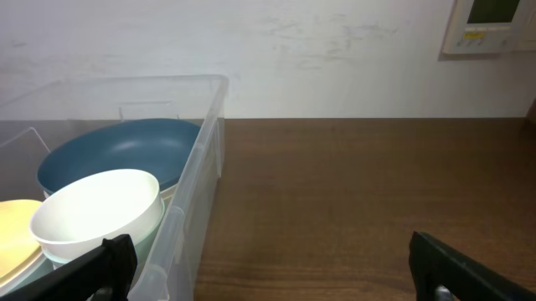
Along the tool axis, the blue bowl @ (146, 145) sits beyond the tool tip by 32 cm.
To line up with the white bowl @ (106, 206), the gripper must shift left.
To be in line with the blue bowl @ (146, 145), the fingertips should slide 19 cm left.
The along-axis distance from the fingertips to the white bowl @ (106, 206) works out to 10 cm.
